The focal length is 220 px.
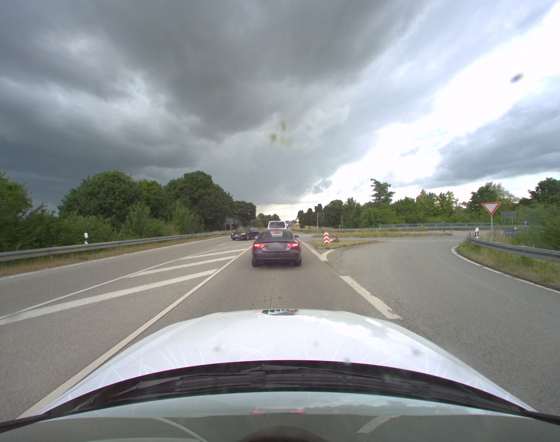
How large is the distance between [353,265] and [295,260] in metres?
2.19

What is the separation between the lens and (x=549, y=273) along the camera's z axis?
592 cm

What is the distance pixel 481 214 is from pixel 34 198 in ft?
202

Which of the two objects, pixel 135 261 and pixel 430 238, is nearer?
pixel 135 261

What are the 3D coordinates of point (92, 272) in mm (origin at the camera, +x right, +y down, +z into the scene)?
(-6531, 1756, 7688)

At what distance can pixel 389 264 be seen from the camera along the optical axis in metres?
8.36

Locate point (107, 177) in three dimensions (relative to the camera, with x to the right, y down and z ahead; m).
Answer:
(-25.29, -6.34, 32.67)

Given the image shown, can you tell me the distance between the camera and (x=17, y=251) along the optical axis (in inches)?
320

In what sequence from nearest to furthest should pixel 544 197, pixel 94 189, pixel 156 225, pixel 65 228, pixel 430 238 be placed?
pixel 65 228
pixel 156 225
pixel 430 238
pixel 94 189
pixel 544 197

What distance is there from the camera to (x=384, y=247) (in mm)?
14455

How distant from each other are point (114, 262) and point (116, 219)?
90.3 feet

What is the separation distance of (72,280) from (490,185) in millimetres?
59948

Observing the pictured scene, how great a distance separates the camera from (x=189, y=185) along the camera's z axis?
39.8 meters

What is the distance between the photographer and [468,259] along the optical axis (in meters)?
9.50

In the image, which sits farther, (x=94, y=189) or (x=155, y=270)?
(x=94, y=189)

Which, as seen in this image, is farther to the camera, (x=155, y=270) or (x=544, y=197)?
(x=544, y=197)

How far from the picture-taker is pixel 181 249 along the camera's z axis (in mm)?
15142

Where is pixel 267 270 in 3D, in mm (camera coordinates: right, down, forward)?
(-417, 1644, 7518)

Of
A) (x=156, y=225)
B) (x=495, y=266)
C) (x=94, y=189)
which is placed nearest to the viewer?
(x=495, y=266)

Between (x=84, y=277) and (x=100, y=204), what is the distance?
28.9 m

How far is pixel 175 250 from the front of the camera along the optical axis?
48.0 feet

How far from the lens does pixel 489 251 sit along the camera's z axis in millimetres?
9710

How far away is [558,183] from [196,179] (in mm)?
62786
